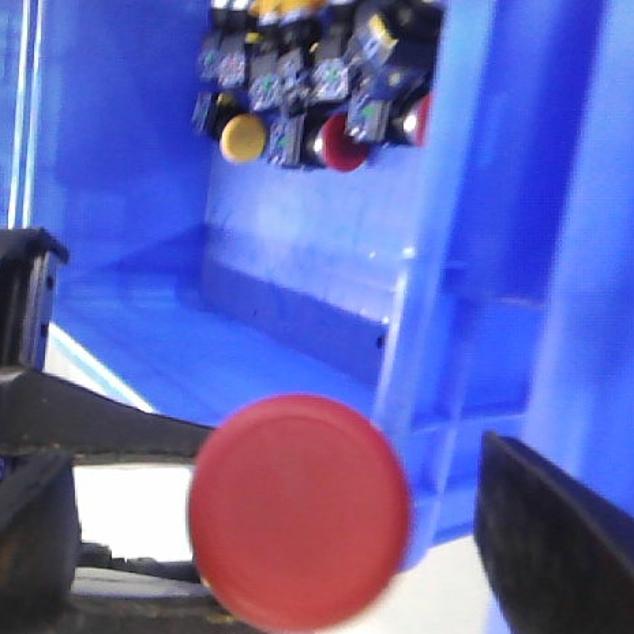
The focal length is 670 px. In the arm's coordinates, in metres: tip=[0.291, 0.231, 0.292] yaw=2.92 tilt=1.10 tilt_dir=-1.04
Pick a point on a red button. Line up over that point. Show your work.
Red button: at (299, 501)
Going straight down, the gripper lands at: (279, 494)
Gap right in the picture ≈ 0.001 m
Gap up in the picture ≈ -0.002 m
Picture right, in the arm's axes = (cos(yaw), sin(yaw)) = (cos(2.92), sin(2.92)) = (-0.976, 0.220)
Picture up, in the arm's axes = (-sin(yaw), cos(yaw)) = (-0.220, -0.976)
Move = gap right · picture right + gap up · picture up = 0.001 · (-0.976, 0.220) + (-0.002) · (-0.220, -0.976) = (-0.001, 0.002) m
Target = tip + move = (0.291, 0.231) + (-0.001, 0.002) = (0.290, 0.233) m
Length of the move = √((-0.001)² + 0.002²) = 0.002 m
Lined up before moving (within 0.02 m)? 0.002 < 0.02, so yes
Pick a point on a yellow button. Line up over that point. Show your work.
Yellow button: at (244, 135)
Going straight down, the gripper lands at: (279, 494)
Gap right in the picture ≈ -0.255 m
Gap up in the picture ≈ 0.288 m
Picture right, in the arm's axes = (cos(yaw), sin(yaw)) = (cos(2.92), sin(2.92)) = (-0.976, 0.220)
Picture up, in the arm's axes = (-sin(yaw), cos(yaw)) = (-0.220, -0.976)
Move = gap right · picture right + gap up · picture up = -0.255 · (-0.976, 0.220) + 0.288 · (-0.220, -0.976) = (0.186, -0.337) m
Target = tip + move = (0.291, 0.231) + (0.186, -0.337) = (0.477, -0.106) m
Length of the move = √(0.186² + (-0.337)²) = 0.385 m
Lined up before moving (within 0.02 m)? 0.385 ≥ 0.02, so no
